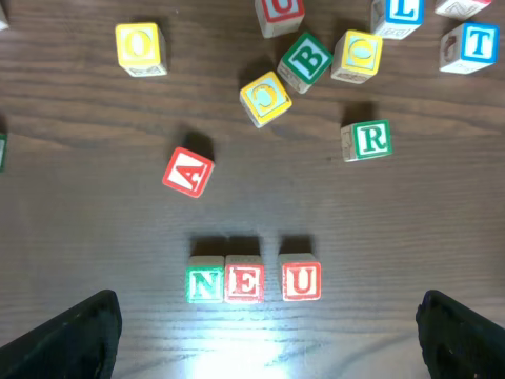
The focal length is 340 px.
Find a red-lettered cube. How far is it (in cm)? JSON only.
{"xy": [190, 167], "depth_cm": 25.4}
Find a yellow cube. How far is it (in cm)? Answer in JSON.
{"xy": [141, 42], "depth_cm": 24.4}
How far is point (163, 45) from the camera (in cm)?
26.7
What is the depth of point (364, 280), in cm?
30.6
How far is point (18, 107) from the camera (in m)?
0.268
